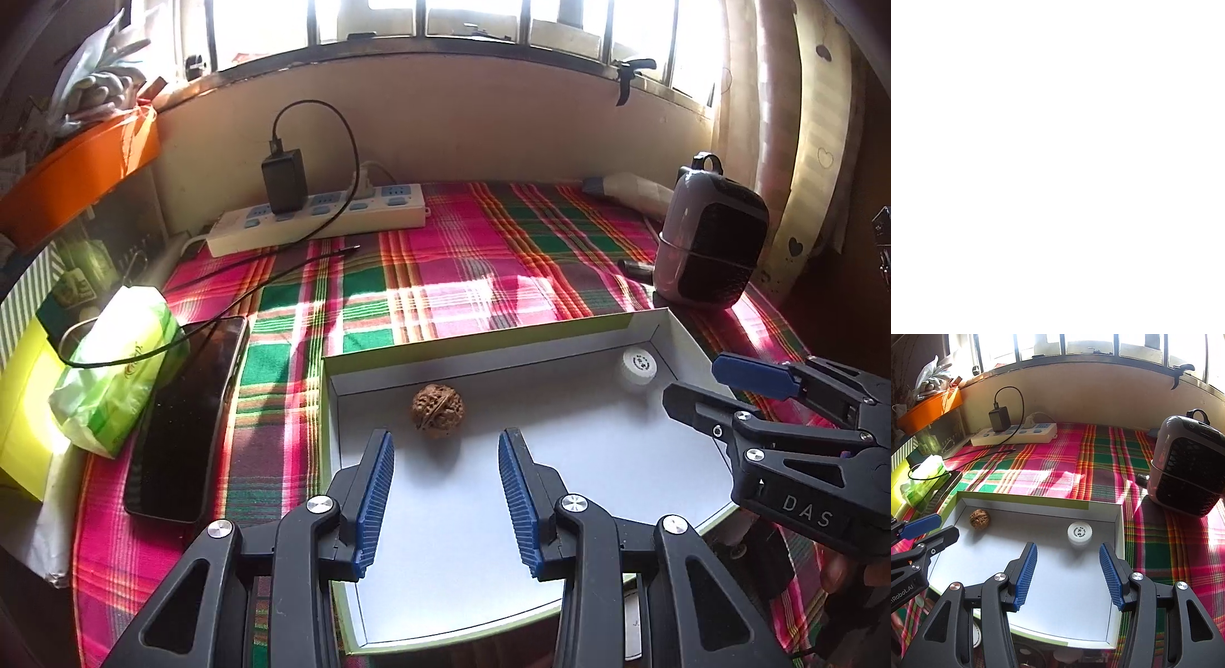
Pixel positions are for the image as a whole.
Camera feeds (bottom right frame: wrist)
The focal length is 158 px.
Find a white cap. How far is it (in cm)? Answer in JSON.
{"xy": [1079, 532], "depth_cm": 16.6}
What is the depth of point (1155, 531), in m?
0.181
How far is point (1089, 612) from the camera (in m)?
0.126
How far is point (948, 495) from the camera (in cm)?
25.2
